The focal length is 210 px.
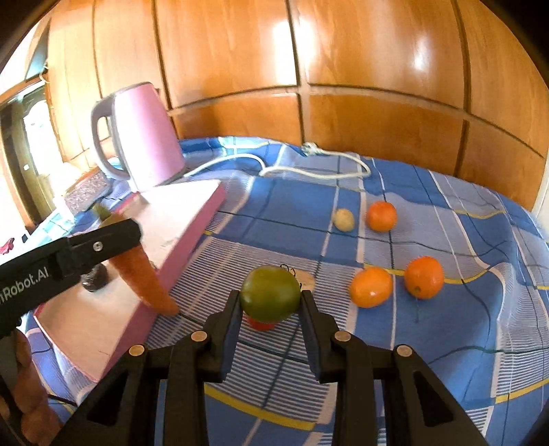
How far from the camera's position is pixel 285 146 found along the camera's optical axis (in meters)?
0.430

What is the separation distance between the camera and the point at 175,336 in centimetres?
15.3

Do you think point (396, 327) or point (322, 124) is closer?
point (396, 327)

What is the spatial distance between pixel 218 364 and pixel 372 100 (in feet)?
1.601

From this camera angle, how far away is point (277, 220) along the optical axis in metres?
0.271

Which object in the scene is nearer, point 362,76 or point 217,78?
point 362,76

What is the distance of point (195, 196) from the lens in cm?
31.6

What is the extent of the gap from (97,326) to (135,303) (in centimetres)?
5.7

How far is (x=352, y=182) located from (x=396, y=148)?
0.189m

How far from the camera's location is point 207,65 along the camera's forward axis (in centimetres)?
37.5

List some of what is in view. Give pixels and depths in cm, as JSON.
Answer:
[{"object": "small pale yellowish fruit", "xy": [343, 219], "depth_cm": 23.6}, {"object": "blue checked cloth", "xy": [429, 343], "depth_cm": 12.1}, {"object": "tomato", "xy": [269, 298], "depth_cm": 10.6}]

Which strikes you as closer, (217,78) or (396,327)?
(396,327)

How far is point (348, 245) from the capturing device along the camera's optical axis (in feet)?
0.736

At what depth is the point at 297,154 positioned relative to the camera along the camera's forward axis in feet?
1.427

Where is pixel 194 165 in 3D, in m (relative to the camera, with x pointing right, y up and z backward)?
(-0.183, 0.179, -0.467)

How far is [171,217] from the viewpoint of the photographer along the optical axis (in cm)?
29.4

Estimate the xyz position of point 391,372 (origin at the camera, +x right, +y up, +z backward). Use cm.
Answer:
(4.8, -5.3, -6.1)

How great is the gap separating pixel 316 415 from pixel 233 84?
58.2cm
